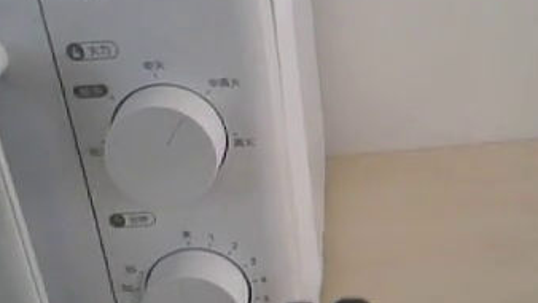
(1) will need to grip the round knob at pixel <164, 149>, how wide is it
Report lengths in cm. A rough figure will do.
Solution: 4 cm
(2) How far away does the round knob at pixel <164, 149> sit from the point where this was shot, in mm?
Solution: 292 mm
